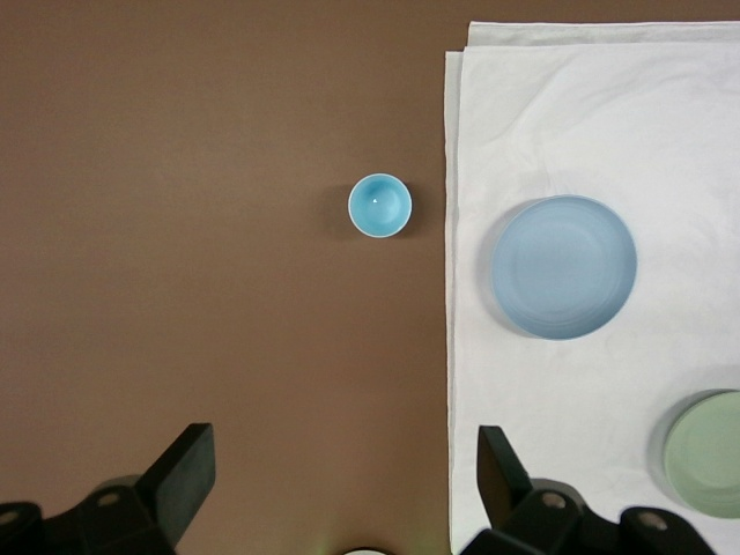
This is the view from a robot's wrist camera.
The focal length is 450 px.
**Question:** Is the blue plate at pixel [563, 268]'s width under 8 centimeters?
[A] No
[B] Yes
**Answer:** A

